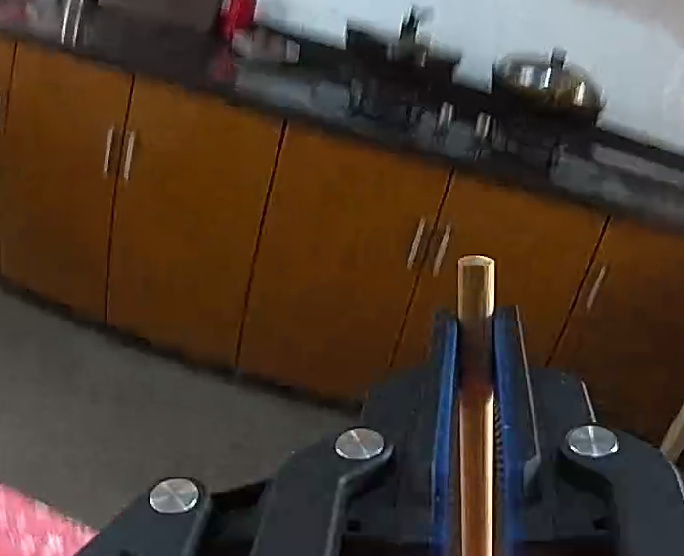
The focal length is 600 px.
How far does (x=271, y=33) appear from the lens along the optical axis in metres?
1.657

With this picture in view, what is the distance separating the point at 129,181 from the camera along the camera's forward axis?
135.4 centimetres

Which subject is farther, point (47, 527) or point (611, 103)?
point (611, 103)

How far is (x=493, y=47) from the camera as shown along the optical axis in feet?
5.386

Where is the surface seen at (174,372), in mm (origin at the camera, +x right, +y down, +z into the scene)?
(-444, 255, 1536)

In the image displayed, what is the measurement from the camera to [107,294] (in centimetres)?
150.2

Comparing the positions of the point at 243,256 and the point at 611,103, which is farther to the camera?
the point at 611,103

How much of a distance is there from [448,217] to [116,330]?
0.952m

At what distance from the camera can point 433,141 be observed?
1.270 m

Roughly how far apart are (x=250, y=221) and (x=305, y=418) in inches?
20.28

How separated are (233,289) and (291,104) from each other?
463 mm

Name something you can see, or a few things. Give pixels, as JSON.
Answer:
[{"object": "chopstick", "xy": [476, 517]}]

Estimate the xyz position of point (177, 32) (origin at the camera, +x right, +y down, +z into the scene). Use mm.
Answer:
(-502, -674, 1597)

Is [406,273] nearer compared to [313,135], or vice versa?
[313,135]

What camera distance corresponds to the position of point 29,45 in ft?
4.111

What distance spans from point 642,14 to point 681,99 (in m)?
0.306

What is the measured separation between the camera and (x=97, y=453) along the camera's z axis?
120.3 cm

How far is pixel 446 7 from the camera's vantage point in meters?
1.614
